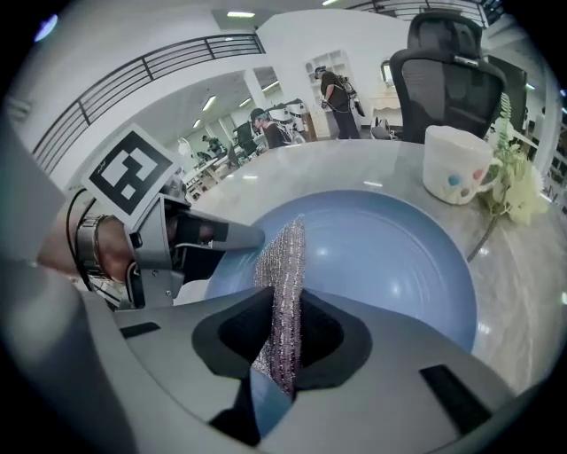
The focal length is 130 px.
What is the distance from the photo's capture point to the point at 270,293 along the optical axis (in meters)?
0.095

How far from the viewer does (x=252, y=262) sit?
0.170 meters

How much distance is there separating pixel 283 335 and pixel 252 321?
0.095 ft

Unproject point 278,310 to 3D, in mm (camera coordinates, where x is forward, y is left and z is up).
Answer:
(91, 5, -66)

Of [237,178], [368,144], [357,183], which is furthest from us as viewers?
[237,178]

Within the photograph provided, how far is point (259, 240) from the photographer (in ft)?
0.557

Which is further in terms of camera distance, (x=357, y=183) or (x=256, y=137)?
(x=256, y=137)

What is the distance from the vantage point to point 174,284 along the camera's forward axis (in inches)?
3.64

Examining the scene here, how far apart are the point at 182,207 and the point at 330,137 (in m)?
3.666

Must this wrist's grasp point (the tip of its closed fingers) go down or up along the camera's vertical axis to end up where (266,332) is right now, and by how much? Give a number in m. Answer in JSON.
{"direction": "down", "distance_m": 0.033}

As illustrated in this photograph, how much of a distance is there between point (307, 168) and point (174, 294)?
34.8 centimetres

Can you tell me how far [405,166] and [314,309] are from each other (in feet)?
1.014

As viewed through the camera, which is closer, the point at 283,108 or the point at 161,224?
the point at 161,224

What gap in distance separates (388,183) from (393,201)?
90 millimetres

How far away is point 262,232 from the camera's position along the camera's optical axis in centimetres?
18.0

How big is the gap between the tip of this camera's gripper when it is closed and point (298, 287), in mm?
19

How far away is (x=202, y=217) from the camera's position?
11.0 centimetres

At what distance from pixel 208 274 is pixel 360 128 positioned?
369.1 centimetres

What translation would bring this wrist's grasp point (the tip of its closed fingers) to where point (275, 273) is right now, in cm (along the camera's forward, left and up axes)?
(0.2, 0.1, 1.1)

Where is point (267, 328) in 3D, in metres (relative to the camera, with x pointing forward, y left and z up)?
(0.090, 0.014, -0.083)

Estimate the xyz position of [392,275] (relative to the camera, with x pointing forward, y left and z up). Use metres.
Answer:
(0.107, -0.106, -0.051)

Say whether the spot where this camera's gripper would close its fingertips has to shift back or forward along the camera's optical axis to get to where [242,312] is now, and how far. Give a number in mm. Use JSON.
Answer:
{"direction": "back", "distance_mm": 43}

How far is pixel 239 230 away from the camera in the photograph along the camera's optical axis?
0.139 metres

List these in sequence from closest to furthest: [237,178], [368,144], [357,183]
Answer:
1. [357,183]
2. [368,144]
3. [237,178]

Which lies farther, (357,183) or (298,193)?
(298,193)

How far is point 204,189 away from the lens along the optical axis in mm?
2232

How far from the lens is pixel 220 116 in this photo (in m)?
3.479
